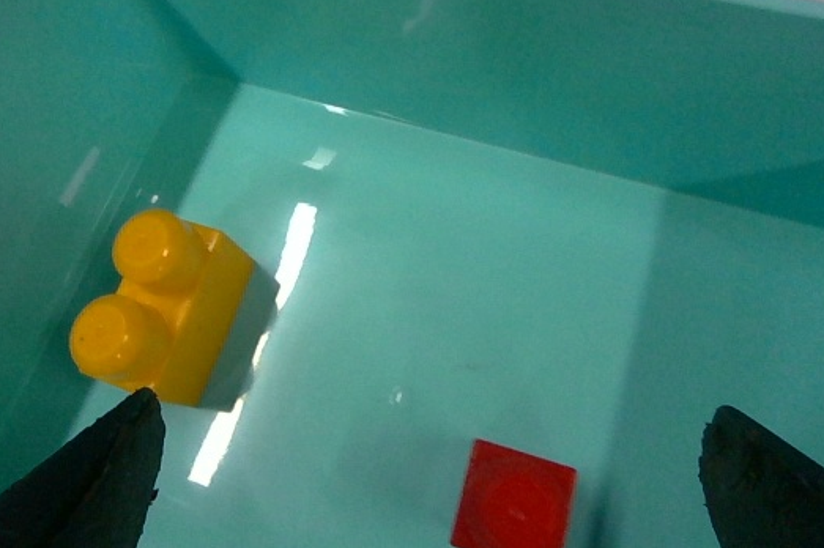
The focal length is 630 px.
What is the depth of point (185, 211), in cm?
25.7
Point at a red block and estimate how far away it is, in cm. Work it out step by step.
Position in the image: (514, 510)
Opposite edges: (462, 494), (567, 525)
Size in pixels = sqrt((567 - 462)^2 + (525 - 494)^2) = 109 px
Actual size ≈ 2.9 cm
Distance from the camera = focal length * actual size / size in pixels = 630 * 2.9 / 109 = 16.8 cm
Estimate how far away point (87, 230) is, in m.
0.246
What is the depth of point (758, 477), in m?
0.084
